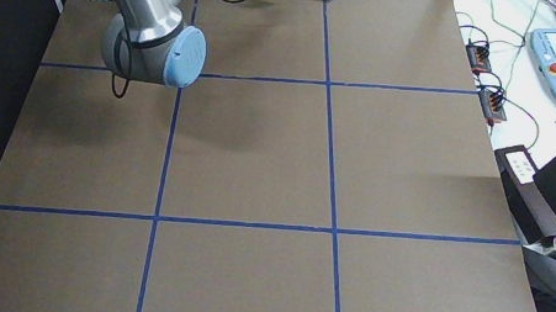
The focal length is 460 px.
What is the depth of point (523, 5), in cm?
155.7
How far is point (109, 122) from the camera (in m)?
1.162
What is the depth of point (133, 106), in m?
1.187
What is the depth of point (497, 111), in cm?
127.4
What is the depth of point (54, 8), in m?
1.410
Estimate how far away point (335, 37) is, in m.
1.331
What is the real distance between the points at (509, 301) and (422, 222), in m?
0.215
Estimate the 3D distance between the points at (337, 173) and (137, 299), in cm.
51.9
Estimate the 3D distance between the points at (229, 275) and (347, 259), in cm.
25.1
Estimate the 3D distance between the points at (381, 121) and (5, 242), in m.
0.925
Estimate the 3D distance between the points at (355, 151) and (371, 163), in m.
0.048
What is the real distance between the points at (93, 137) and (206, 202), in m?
0.338
